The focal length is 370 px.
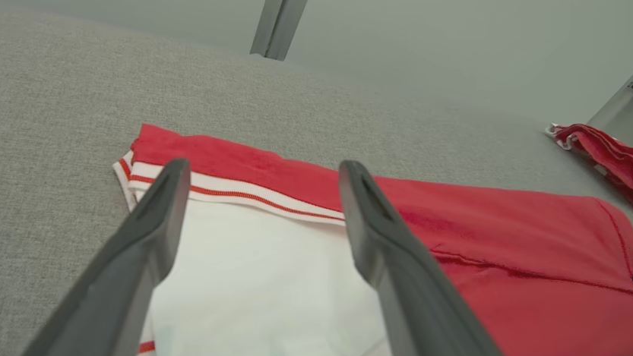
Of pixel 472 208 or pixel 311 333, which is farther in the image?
pixel 472 208

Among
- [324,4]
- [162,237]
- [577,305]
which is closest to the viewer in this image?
[162,237]

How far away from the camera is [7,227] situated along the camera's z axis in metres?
0.16

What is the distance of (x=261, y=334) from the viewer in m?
0.17

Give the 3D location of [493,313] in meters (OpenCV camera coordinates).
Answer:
(0.107, 0.083, 0.249)

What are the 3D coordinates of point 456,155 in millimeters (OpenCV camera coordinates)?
(137, -24, 390)

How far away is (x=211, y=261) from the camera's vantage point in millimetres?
182

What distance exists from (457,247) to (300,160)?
12.3 centimetres

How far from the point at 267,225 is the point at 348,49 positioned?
645 mm

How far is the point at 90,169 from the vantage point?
201mm

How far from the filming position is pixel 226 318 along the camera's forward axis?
0.548ft

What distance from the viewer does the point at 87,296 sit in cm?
6.0

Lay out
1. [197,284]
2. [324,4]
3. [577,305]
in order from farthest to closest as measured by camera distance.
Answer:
[324,4] → [577,305] → [197,284]

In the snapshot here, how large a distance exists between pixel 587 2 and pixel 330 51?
0.58 metres

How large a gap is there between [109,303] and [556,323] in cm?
28.5

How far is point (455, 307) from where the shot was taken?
0.229 ft

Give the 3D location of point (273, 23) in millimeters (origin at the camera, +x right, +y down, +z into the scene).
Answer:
(-80, -298, 687)

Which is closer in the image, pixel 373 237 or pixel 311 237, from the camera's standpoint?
pixel 373 237

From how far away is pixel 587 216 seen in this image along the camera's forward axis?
1.182 ft

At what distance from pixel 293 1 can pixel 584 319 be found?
0.62 m

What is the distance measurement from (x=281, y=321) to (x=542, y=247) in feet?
0.75

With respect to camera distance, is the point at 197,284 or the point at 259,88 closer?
the point at 197,284

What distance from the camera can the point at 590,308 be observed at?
0.29 meters
